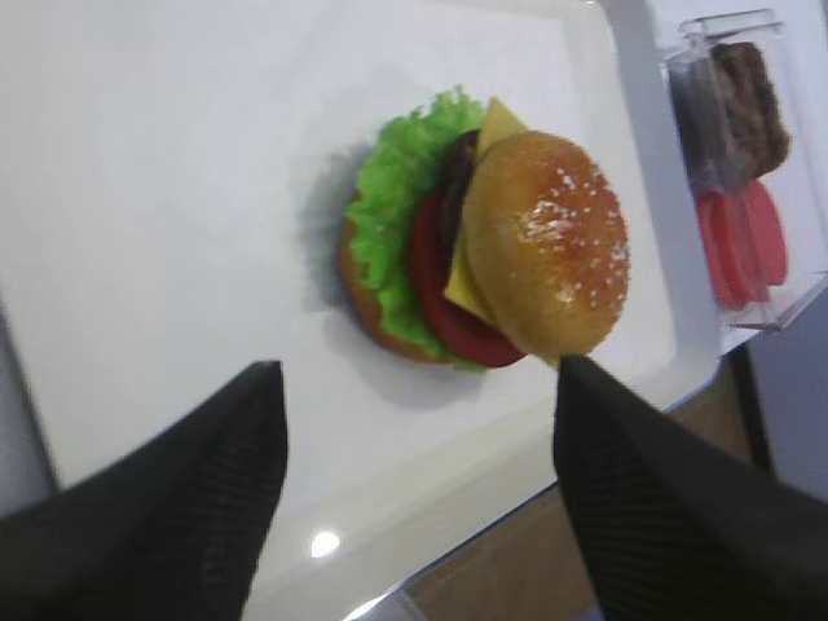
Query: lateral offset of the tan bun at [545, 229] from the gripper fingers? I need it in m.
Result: It's 0.046 m to the right.
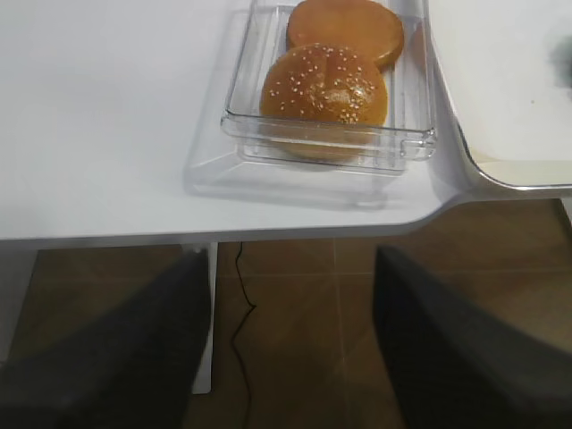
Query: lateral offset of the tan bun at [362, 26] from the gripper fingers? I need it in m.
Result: It's 0.061 m to the right.
